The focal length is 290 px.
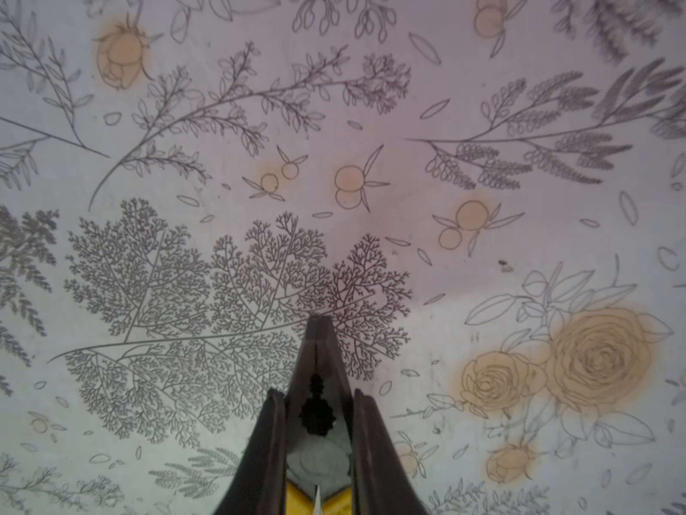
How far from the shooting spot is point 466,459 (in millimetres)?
137

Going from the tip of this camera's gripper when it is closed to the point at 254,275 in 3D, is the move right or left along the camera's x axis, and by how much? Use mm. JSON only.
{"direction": "left", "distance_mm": 28}

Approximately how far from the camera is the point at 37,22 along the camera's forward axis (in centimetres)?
9.1

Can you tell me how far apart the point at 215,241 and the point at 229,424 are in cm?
7.9

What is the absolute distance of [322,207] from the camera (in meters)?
0.11

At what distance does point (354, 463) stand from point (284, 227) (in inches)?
2.92

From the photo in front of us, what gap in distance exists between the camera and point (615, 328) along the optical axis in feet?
0.41

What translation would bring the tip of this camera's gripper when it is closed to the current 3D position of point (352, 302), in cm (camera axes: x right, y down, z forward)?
(1.2, -3.2, 2.3)

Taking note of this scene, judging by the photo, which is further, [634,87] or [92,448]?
[92,448]

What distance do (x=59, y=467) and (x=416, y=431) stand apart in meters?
0.17

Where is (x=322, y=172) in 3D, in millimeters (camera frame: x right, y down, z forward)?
(-8, -30, 107)

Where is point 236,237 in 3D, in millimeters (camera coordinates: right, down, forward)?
(-42, -8, 111)

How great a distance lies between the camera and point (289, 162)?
0.11 m

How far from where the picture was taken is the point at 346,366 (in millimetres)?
125

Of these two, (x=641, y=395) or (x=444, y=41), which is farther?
(x=641, y=395)

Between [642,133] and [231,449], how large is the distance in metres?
0.20

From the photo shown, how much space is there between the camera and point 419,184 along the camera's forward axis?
0.11m

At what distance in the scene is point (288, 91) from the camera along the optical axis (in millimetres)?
100

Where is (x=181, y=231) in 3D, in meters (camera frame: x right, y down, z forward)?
(-0.065, -0.010, 0.110)

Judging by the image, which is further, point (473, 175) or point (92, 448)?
point (92, 448)

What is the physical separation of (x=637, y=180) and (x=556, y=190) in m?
0.03

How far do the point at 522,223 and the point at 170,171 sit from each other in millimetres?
134

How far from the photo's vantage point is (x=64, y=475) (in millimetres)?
134

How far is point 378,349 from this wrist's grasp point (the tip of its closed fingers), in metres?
0.04

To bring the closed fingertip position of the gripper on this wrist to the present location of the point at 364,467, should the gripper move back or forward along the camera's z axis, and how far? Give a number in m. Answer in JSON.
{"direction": "back", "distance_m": 0.034}
